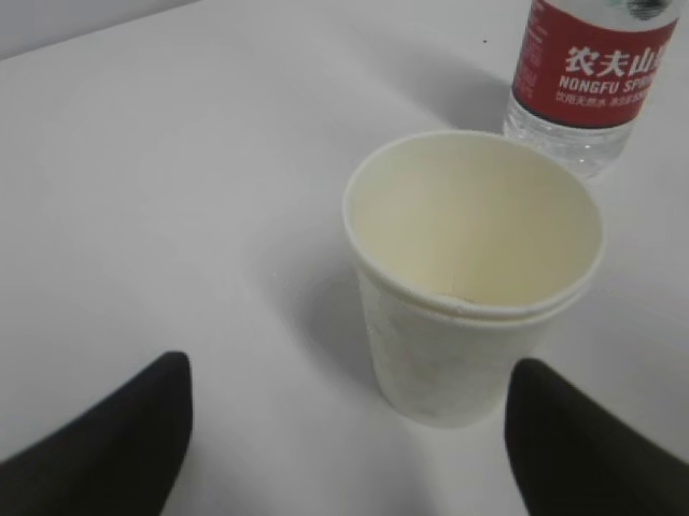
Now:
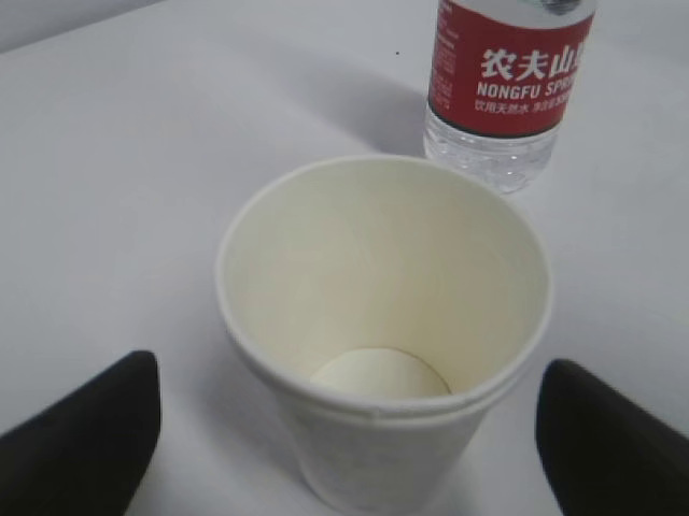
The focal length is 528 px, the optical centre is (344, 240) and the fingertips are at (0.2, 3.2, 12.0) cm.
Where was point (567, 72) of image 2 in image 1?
[646, 72]
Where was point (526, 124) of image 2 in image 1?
[603, 116]
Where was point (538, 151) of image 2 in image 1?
[612, 142]
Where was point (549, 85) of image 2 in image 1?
[628, 82]
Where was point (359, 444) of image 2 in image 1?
[438, 343]
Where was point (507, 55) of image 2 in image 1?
[591, 53]
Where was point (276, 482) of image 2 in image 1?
[354, 387]
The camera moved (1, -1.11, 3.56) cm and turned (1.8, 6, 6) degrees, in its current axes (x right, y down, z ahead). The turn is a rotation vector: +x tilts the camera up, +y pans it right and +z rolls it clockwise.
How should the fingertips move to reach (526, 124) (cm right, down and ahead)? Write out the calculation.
Same point in image 1: (603, 116)
Lens distortion: small
With the camera's turn undone = (603, 116) rotated by (-1.8, -6, -6) degrees = (523, 116)
Shift in y = 116 - 124 = -8 px, too small to triangulate
Estimated depth ≈ 22.6 cm
Right of the camera = (x - centre x) · depth / focal length = (526 - 344) · 22.6 / 528 = 7.8 cm
Down from the camera = (y - centre y) · depth / focal length = (124 - 240) · 22.6 / 528 = -5.0 cm
From the fingertips = (right, down, depth) - fingertips = (7.8, -5.0, 22.6) - (0.2, 3.2, 12.0) = (7.6, -8.2, 10.6) cm
If I closed now, would that point be between the fingertips? no
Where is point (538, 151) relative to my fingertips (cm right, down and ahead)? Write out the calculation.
Same point in image 1: (612, 142)
Lens distortion: small, but there's too little parallax to triangulate reliably
Estimated depth ≈ 24.0 cm
Right of the camera = (x - centre x) · depth / focal length = (538 - 344) · 24.0 / 528 = 8.8 cm
Down from the camera = (y - centre y) · depth / focal length = (151 - 240) · 24.0 / 528 = -4.0 cm
From the fingertips = (right, down, depth) - fingertips = (8.8, -4.0, 24.0) - (0.2, 3.2, 12.0) = (8.6, -7.2, 12.0) cm
If I closed now, would that point be between the fingertips? no
